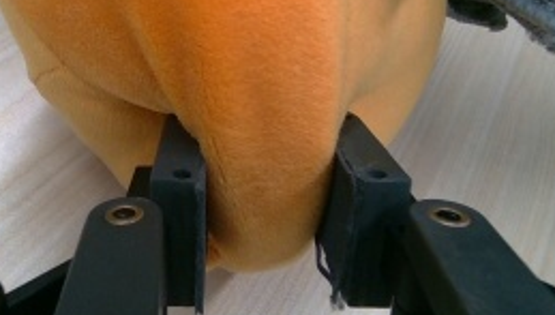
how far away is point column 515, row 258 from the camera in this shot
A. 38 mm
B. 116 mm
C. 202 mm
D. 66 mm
D.
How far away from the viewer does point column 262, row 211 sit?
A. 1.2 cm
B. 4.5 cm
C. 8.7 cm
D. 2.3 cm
C.
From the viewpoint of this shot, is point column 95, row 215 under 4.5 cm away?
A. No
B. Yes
A.
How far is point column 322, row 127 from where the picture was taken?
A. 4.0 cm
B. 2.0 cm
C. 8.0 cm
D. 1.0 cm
C.
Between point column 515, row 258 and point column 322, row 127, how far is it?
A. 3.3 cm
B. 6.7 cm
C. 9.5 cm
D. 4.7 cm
A.
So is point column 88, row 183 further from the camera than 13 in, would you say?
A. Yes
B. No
B.
